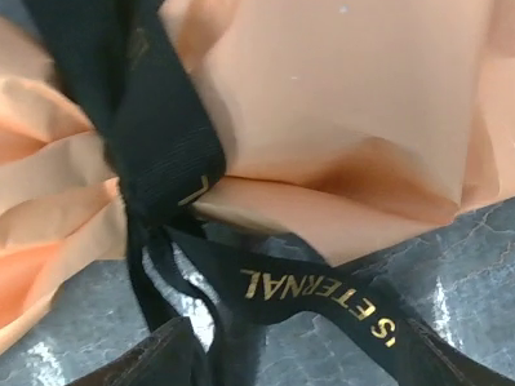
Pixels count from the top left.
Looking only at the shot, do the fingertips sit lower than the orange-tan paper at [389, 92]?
yes
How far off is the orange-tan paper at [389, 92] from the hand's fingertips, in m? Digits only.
0.072
